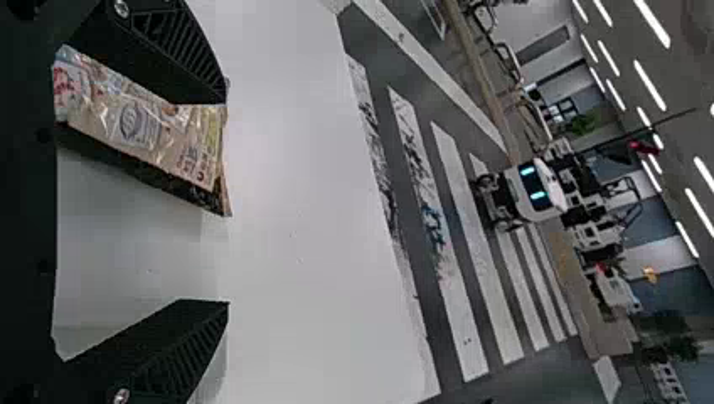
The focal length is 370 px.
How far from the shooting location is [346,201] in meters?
0.546

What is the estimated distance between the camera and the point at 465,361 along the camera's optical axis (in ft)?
7.458

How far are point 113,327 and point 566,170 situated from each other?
9.278 meters

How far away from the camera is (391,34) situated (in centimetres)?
372.3

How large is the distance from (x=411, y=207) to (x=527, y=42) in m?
12.775

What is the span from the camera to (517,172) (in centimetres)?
375.8

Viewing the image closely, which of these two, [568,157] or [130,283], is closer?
[130,283]

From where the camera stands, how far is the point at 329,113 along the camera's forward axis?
0.607m

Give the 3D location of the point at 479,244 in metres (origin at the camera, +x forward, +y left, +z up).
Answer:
(3.325, -1.058, -0.405)

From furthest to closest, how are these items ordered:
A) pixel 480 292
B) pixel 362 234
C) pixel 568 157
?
pixel 568 157, pixel 480 292, pixel 362 234

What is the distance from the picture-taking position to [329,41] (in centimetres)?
71.8

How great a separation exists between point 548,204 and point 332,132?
3558 millimetres

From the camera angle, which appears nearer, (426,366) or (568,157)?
(426,366)

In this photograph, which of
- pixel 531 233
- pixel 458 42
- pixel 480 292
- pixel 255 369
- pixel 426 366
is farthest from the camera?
pixel 458 42

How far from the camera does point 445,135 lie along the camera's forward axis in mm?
3836

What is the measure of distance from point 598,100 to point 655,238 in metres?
5.232

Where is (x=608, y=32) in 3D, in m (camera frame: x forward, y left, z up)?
(8.416, -5.713, 3.900)

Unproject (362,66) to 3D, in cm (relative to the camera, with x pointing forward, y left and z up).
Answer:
(280.8, -0.1, 103.1)

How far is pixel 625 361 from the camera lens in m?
8.659

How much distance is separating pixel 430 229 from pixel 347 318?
2.219 meters

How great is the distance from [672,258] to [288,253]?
15529mm

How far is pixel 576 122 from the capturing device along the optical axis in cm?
1359.7

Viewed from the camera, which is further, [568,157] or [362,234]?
[568,157]
